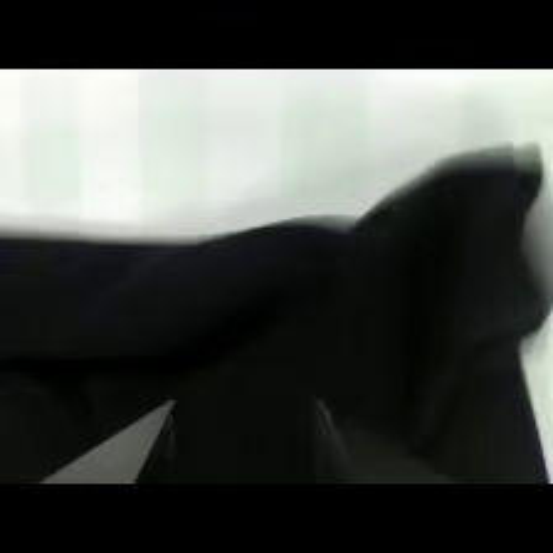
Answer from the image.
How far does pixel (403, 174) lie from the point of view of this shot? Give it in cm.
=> 24.9 centimeters.
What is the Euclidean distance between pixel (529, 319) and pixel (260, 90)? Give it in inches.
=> 6.3 inches.
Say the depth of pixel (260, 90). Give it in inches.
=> 10.8 inches.
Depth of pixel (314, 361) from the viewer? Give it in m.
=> 0.266 meters.
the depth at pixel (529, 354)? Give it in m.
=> 0.238 meters.
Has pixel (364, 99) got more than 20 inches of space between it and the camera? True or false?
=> False.
